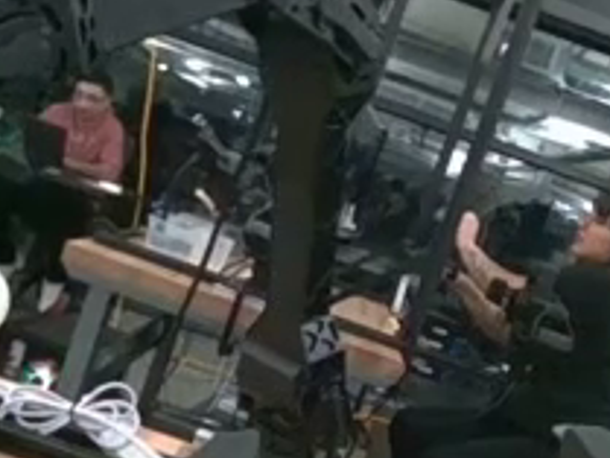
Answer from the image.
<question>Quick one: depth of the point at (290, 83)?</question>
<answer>64.6 cm.</answer>
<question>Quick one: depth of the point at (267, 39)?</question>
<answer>63.8 cm.</answer>
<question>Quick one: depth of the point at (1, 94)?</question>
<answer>47.2 cm.</answer>
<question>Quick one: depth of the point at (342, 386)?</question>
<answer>74.2 cm.</answer>
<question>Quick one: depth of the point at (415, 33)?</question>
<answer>428.1 cm.</answer>
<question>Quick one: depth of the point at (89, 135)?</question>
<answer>375.8 cm.</answer>
